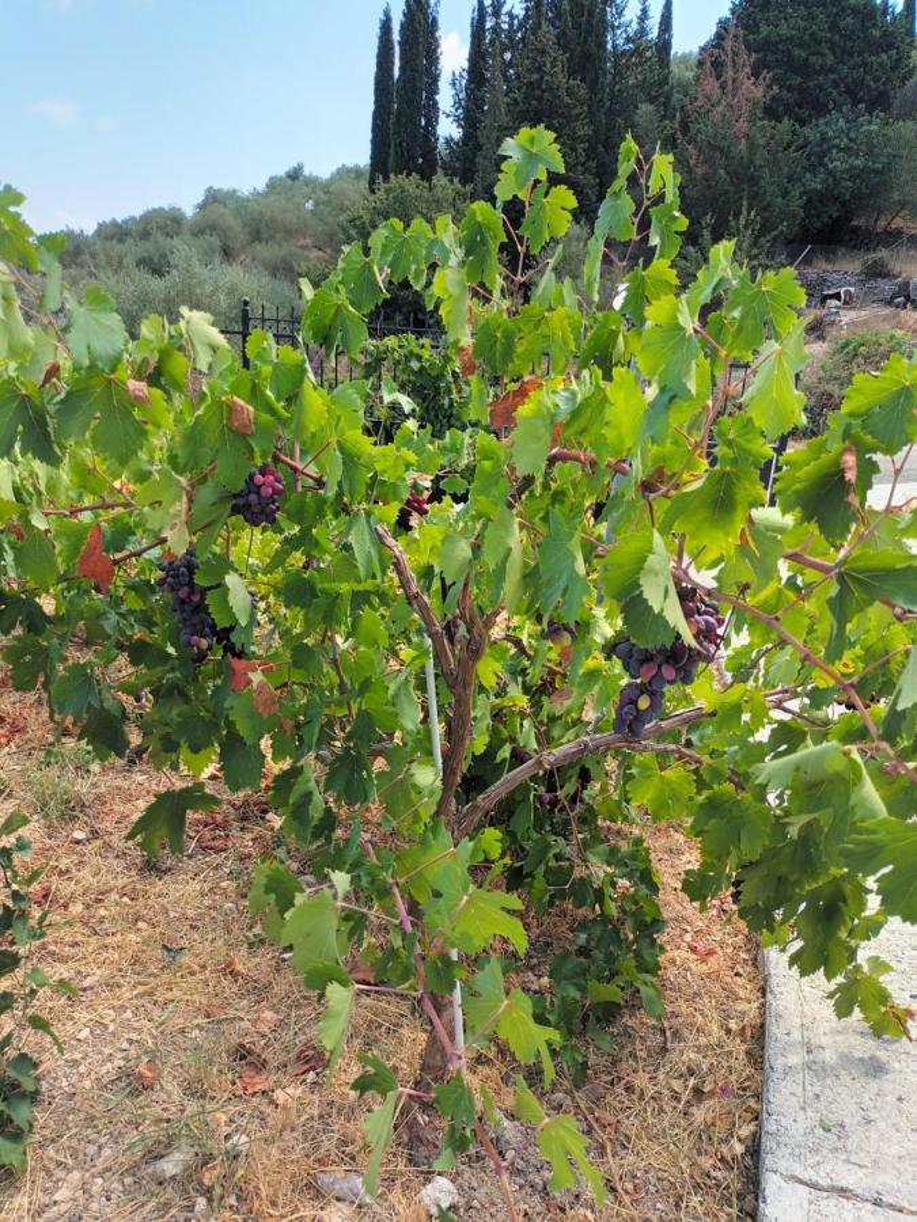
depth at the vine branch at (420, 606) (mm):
1832
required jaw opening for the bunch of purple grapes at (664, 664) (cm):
10.1
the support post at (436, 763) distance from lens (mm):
1940
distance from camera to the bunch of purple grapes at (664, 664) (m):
1.567
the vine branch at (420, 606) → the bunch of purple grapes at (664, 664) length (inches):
16.3
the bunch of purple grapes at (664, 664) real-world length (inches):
7.7
